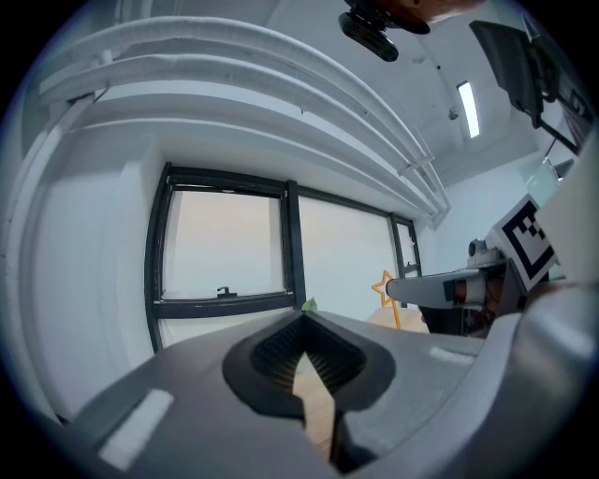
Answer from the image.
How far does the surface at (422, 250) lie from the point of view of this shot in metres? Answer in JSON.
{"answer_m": 2.128}
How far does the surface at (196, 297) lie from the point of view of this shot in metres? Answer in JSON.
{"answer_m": 0.663}
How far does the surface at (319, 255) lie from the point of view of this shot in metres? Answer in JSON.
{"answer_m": 1.121}
